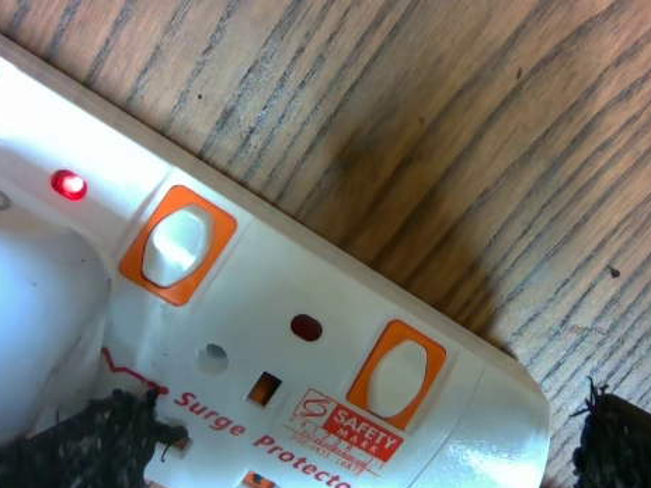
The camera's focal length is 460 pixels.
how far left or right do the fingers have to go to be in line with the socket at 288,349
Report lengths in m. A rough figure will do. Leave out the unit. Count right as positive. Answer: -0.02
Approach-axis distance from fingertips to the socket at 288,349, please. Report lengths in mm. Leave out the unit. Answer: 10
